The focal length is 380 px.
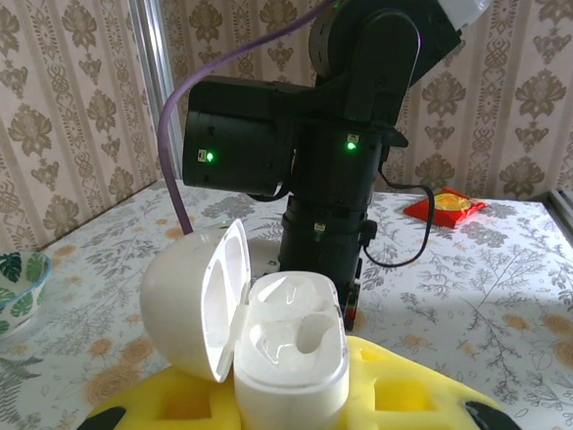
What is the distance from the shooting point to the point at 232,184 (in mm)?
233

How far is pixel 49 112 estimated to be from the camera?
566 millimetres

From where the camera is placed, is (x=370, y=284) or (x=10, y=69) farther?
(x=10, y=69)

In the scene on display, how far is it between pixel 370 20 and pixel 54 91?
55.0cm

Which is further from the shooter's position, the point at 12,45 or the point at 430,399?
the point at 12,45

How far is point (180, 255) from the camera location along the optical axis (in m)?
0.069

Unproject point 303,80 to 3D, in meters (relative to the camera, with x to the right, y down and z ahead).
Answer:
(0.030, -0.243, 0.696)

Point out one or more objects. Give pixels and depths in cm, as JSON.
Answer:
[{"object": "red snack packet", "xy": [448, 204], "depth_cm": 57.2}]

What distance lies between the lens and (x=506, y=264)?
45.2cm

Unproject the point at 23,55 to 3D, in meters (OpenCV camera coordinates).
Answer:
(-0.362, -0.219, 0.523)

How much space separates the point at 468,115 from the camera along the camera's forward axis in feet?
2.073

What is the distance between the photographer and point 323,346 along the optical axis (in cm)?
6.8

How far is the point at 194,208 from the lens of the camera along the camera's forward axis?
2.162 ft

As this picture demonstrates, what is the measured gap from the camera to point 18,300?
0.356m

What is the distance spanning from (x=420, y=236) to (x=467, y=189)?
0.223 metres

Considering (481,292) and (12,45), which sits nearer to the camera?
(481,292)

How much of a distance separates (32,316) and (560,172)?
2.566ft

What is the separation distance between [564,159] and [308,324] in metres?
0.711
